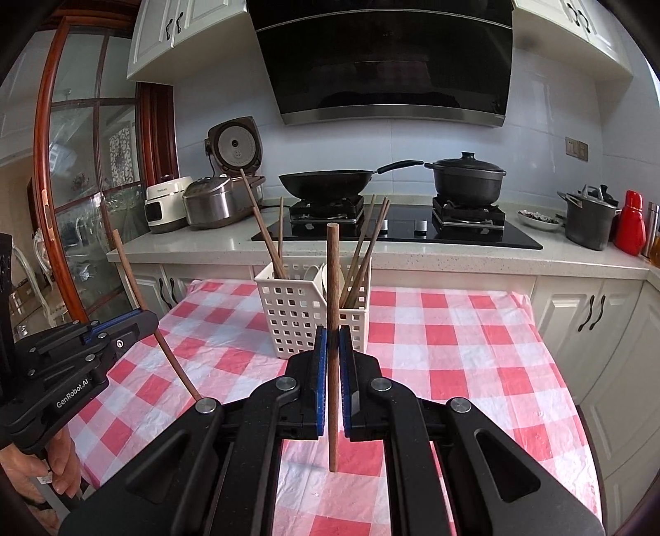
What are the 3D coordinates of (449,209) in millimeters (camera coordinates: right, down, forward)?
(339, -181, 659)

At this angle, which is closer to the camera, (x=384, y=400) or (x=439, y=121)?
(x=384, y=400)

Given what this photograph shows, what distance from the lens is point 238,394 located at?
0.320 meters

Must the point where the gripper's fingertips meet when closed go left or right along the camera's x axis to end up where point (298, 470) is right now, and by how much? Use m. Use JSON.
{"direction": "left", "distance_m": 0.037}

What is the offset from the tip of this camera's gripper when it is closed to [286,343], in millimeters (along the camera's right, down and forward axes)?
(-68, 69, 238)

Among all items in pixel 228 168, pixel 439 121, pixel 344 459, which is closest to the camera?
pixel 344 459

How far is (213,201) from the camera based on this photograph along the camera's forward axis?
2.648ft

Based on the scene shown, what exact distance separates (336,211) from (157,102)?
4.309 feet

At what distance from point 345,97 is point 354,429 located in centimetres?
99.8

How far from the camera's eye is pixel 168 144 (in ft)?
3.537

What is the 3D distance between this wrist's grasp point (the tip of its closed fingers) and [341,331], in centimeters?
1.5

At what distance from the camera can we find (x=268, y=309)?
1.131 feet

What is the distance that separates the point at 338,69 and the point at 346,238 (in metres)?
0.636

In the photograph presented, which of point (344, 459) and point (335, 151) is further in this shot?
point (335, 151)

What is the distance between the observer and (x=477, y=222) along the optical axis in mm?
651

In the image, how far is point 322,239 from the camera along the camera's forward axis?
0.625 m

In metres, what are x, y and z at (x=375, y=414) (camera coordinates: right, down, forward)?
(0.014, 0.044, 0.070)

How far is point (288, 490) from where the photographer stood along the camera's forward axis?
192 millimetres

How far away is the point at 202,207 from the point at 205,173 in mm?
514

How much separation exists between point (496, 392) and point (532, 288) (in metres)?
0.370

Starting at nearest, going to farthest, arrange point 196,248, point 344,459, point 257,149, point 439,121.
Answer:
point 344,459
point 196,248
point 439,121
point 257,149

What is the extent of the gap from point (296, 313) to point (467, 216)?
58.5 centimetres

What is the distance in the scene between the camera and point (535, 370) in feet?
0.937

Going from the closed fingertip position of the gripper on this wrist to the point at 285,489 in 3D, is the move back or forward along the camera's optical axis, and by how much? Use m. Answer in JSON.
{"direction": "forward", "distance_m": 0.064}

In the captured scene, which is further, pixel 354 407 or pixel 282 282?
pixel 282 282

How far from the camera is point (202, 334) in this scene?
45.3 centimetres

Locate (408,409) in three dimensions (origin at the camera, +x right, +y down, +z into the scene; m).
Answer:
(0.023, 0.041, 0.066)
